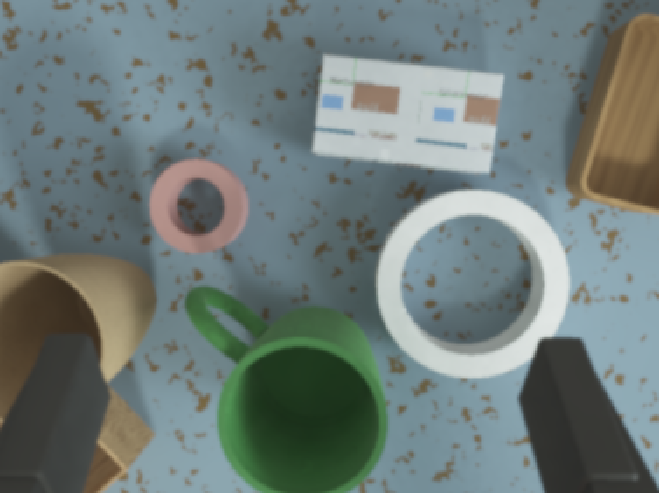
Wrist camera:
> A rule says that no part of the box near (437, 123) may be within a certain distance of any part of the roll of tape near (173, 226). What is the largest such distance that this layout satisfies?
about 45 mm
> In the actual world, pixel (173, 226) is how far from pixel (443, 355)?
about 162 mm
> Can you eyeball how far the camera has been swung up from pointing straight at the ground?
about 6°
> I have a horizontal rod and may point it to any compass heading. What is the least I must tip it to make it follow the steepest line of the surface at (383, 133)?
about 0°
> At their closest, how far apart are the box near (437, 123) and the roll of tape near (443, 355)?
about 9 mm
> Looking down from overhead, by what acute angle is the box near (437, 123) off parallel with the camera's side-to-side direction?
about 7°
